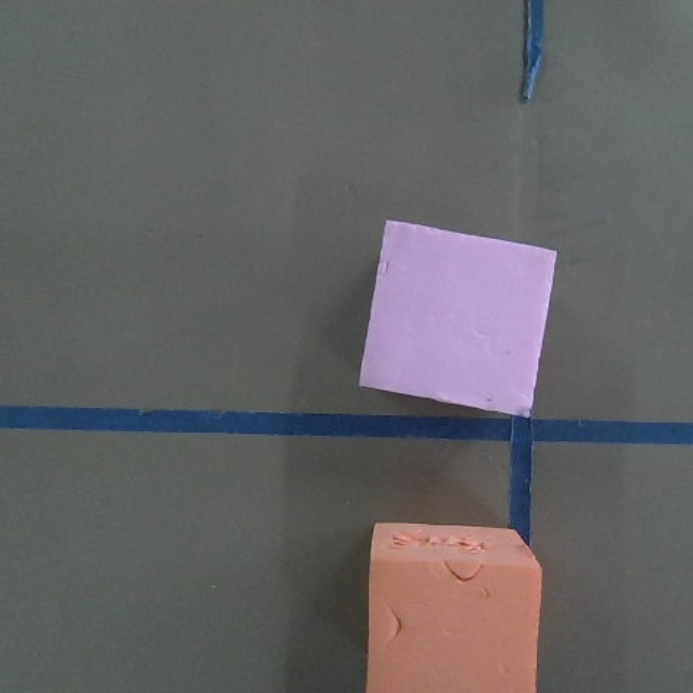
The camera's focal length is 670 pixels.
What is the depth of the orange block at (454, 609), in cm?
22.3
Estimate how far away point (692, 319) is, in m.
0.301
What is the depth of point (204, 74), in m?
0.292
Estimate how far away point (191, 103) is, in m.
0.292
